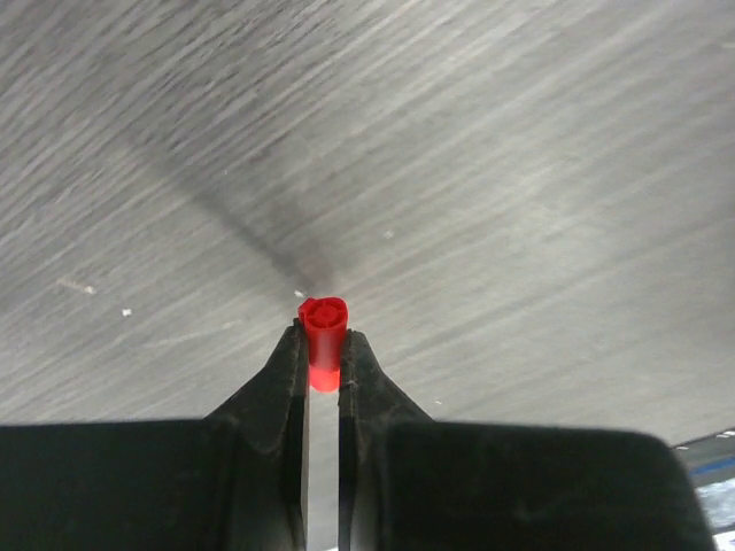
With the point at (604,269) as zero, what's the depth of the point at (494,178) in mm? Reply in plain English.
-40 mm, approximately.
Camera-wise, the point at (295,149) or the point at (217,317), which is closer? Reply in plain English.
The point at (295,149) is nearer the lens.
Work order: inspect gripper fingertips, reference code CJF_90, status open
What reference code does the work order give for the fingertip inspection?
CJF_90
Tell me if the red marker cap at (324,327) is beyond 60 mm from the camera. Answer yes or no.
yes
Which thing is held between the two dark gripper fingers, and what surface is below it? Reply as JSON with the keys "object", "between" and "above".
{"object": "small red cylindrical piece", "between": "two dark gripper fingers", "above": "grey streaked surface"}
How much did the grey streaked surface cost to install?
Can't tell from the photo
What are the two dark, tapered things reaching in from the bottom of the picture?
Gripper fingers
